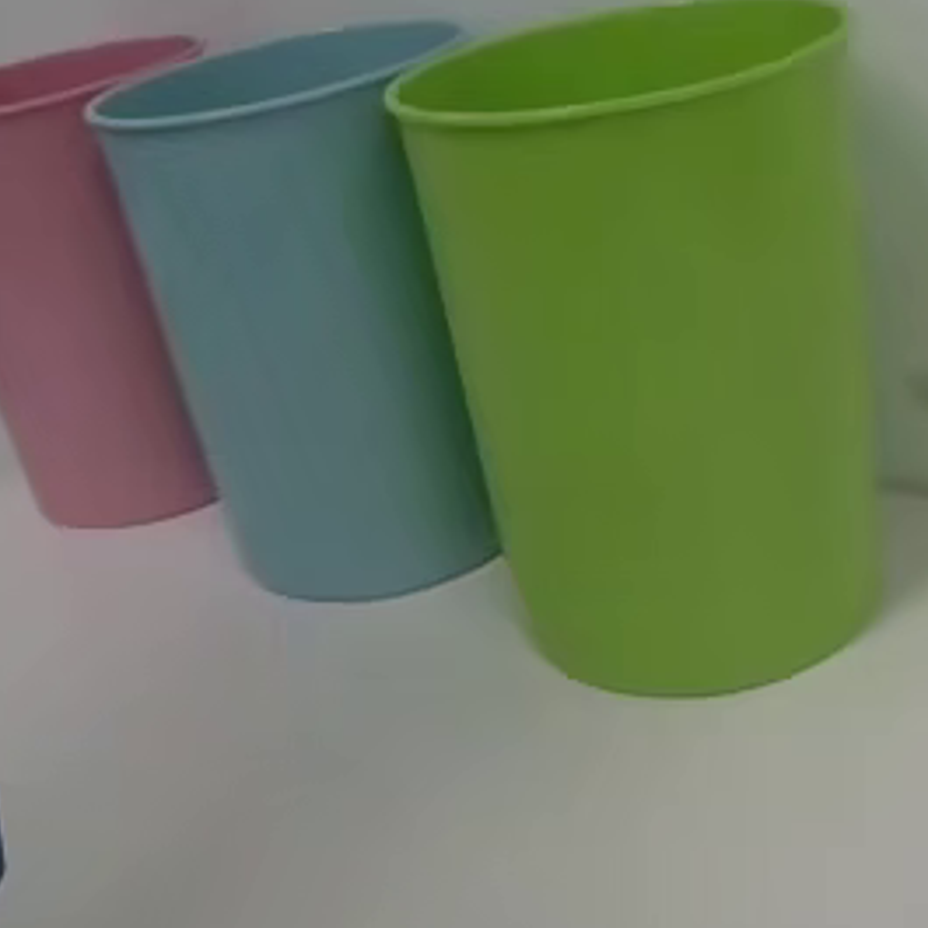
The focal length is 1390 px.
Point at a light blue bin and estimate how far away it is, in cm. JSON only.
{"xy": [306, 316], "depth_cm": 54.6}
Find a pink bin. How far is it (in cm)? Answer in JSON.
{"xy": [54, 285], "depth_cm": 65.4}
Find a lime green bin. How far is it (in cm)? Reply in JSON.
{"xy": [670, 351], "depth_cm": 44.6}
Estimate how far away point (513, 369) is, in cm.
47.7
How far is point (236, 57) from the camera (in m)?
0.642
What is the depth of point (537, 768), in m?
0.490
